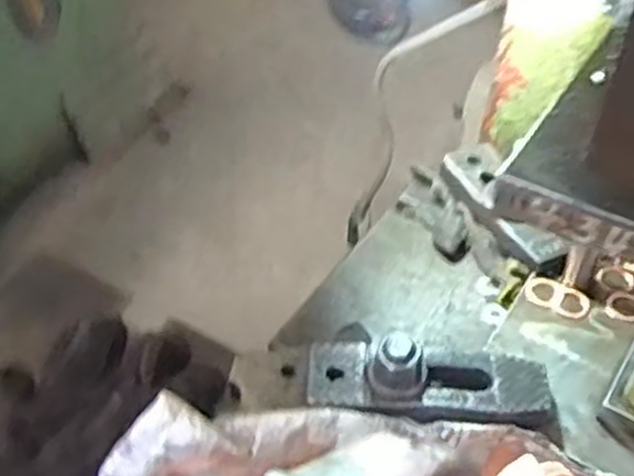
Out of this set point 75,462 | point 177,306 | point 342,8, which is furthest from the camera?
point 177,306

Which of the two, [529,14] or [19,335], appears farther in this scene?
[529,14]

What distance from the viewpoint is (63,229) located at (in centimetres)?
202.6

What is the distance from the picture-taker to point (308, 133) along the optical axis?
2471 millimetres

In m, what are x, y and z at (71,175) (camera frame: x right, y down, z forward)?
(-0.664, -0.169, 2.258)

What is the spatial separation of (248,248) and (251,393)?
152.8 cm

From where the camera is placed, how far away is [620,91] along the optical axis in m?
0.386

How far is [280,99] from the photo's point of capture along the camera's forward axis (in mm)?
2519

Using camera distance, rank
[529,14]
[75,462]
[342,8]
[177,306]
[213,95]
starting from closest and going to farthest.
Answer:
[75,462] → [342,8] → [529,14] → [177,306] → [213,95]

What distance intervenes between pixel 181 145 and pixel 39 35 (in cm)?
50.9

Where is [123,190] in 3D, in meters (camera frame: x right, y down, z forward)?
(-0.525, -0.127, 2.261)

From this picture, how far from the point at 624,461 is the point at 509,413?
0.277 ft

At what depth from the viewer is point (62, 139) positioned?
2.225 metres

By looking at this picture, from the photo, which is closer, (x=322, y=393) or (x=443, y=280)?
(x=322, y=393)

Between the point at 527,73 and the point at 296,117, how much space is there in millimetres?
1748

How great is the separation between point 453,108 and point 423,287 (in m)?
0.608

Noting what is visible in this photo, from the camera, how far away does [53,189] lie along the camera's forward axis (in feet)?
7.329

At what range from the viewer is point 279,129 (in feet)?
8.139

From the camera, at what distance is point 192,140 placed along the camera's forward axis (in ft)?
7.884

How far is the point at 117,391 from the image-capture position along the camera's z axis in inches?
23.55

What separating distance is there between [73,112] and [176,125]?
317 millimetres

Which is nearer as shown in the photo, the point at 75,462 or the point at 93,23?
the point at 75,462

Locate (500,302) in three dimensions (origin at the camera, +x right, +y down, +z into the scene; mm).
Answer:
(159, 56, 714)
